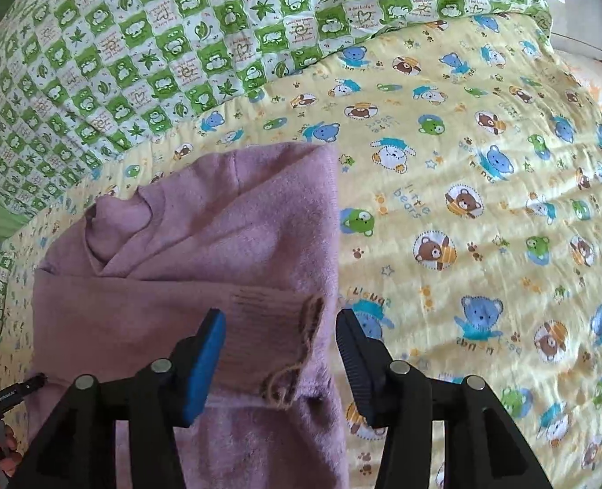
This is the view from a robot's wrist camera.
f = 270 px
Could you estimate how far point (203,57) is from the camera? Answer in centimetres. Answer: It's 26.1 centimetres away.
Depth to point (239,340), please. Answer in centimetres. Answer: I'd estimate 14.7 centimetres.
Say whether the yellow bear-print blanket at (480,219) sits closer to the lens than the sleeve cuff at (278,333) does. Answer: no
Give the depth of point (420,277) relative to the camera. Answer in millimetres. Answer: Maybe 167 millimetres.
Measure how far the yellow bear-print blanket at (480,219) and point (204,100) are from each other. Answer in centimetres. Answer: 34.8 centimetres or so.
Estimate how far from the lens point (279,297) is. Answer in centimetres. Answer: 15.5 centimetres, roughly.
